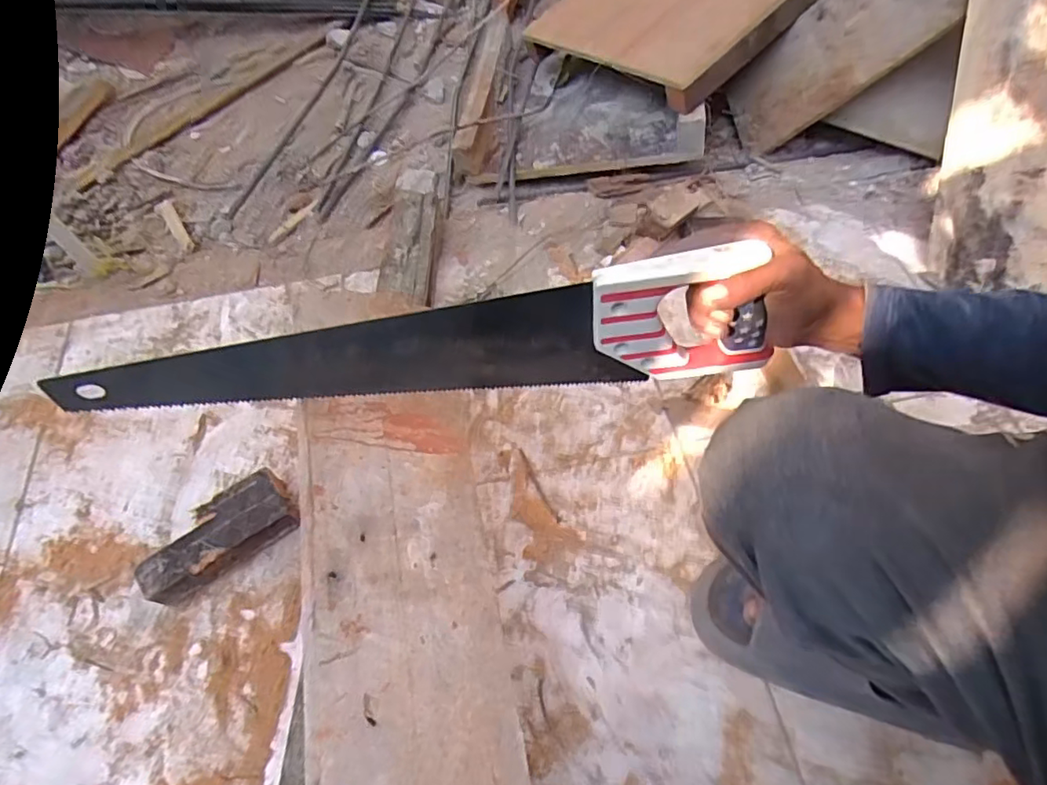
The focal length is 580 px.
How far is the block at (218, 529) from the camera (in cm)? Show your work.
Endpoints: (139, 589), (288, 491)
True span ≈ 19.9 cm
Span in the image = √((288 − 139)² + (589 − 491)²) = 178 px
Distance from the camera = focal length × true span ÷ span in the image = 580 × 19.9 ÷ 178 = 64.8 cm
